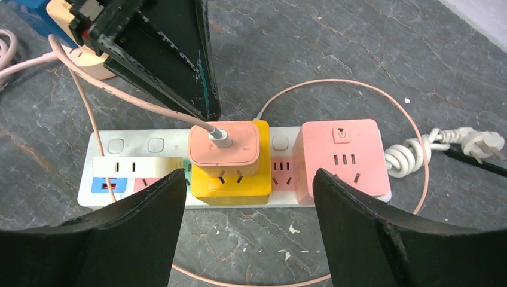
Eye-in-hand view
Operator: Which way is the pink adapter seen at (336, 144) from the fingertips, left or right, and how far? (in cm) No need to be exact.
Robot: Right by 7 centimeters.
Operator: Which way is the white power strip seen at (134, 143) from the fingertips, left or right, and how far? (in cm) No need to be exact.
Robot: Left by 12 centimeters.
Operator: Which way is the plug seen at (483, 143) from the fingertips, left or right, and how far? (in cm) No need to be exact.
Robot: Right by 23 centimeters.
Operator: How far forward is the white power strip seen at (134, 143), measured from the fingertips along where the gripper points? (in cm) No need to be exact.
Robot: 9 centimeters.
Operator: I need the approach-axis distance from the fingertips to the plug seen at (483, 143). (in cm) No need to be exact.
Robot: 8 centimeters.
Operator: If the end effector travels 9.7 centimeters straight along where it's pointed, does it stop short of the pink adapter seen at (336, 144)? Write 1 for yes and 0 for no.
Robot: 0
